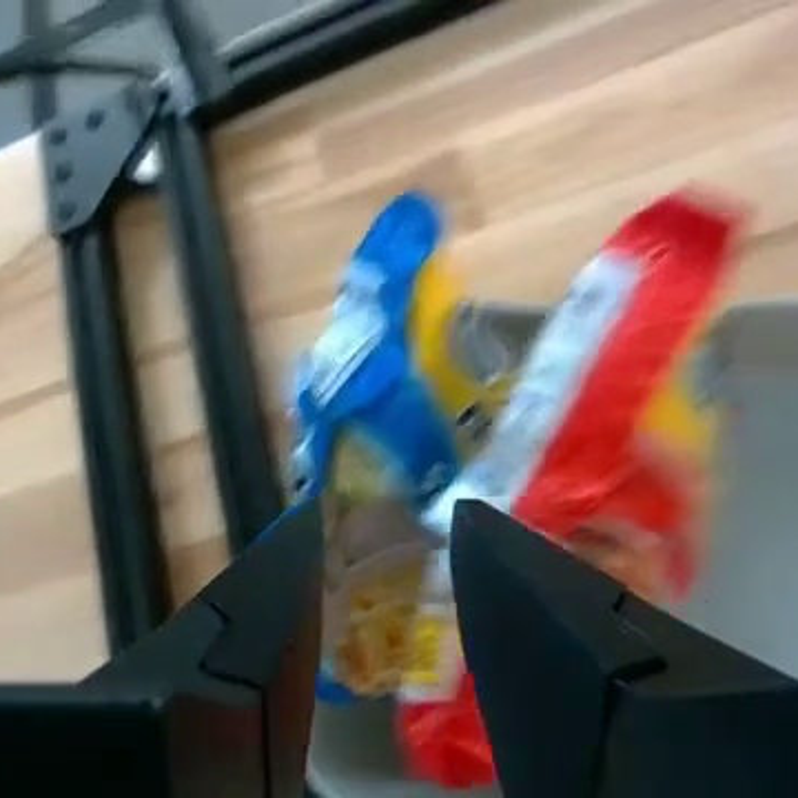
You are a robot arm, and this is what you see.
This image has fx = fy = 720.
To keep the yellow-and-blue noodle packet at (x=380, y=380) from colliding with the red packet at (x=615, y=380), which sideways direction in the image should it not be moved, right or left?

Right

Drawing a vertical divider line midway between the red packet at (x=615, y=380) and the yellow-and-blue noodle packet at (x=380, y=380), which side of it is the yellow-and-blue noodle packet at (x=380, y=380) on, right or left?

Left

